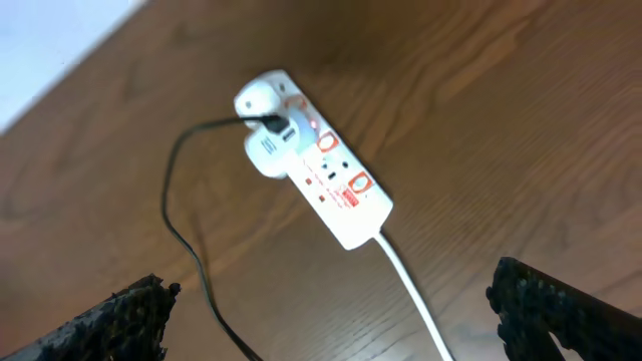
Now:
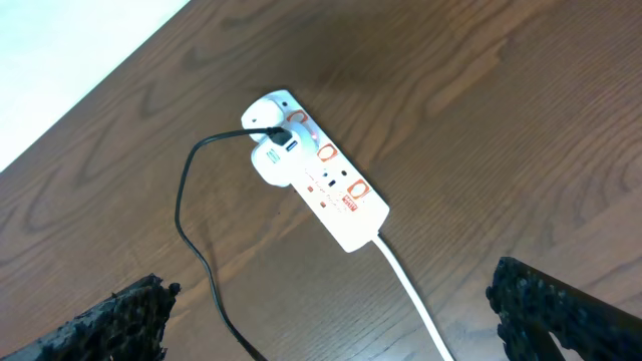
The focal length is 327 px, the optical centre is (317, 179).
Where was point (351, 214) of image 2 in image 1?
[352, 209]
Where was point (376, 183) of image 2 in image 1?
[379, 176]
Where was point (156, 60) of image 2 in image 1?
[142, 35]
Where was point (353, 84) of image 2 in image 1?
[357, 67]
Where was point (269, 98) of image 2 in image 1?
[264, 80]
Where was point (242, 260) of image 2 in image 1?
[234, 254]
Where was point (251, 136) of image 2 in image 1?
[245, 124]
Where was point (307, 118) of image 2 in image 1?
[306, 104]
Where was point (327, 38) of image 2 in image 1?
[329, 14]
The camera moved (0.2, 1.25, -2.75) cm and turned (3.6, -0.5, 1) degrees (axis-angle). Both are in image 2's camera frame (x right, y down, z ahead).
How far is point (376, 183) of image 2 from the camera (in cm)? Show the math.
Match in image 1: (379, 176)
Lens distortion: small
With the camera's turn undone = (379, 176) rotated by (-3.6, 0.5, -1) degrees = (382, 195)
Parallax in y = 195 - 183 = 12 px
Pixels from centre = 195 - 179 = 16 px
Depth = (focal length × move down - pixels from centre × move ahead) / parallax = (327 × 1.25 - 16 × (-2.75)) / 12 = (408.75 - (-44)) / 12 = 452.75 / 12 = 37.7 cm
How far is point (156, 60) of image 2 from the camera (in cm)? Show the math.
Match in image 1: (142, 35)
Lens distortion: small
With the camera's turn undone = (142, 35) rotated by (-3.6, 0.5, -1) degrees = (148, 62)
Parallax in x = 148 - 156 = -8 px, too small to triangulate
Depth ≈ 46.3 cm
